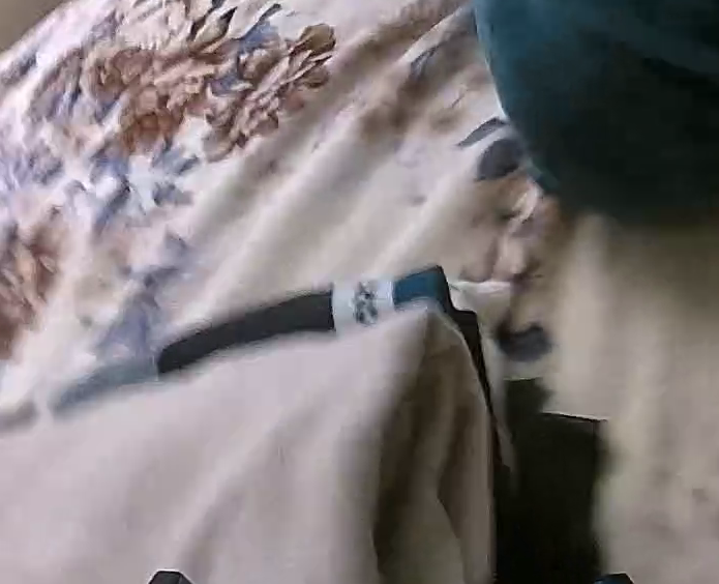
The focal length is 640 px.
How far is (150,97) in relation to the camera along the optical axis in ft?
1.906

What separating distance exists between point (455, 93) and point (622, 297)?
7.28 inches

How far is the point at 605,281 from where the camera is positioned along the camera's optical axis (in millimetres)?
314

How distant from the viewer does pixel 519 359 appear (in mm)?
316

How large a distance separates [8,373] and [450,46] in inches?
17.15

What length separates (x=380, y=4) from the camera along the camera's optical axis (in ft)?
1.565

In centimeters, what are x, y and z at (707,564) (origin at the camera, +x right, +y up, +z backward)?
(15.2, -11.1, -22.9)

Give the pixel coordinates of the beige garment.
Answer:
[209,519]

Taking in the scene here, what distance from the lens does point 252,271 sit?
1.342ft

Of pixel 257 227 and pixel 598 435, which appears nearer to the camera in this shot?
pixel 598 435

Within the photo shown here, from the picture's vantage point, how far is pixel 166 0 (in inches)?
26.92

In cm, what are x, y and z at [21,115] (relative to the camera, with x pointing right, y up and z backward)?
(-44.2, 25.5, -74.8)

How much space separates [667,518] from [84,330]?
0.419 metres

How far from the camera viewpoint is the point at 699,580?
22.7 cm

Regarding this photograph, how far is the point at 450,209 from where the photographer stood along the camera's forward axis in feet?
1.253

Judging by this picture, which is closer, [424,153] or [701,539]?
[701,539]

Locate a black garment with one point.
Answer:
(550,539)

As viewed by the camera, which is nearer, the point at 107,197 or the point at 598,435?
the point at 598,435
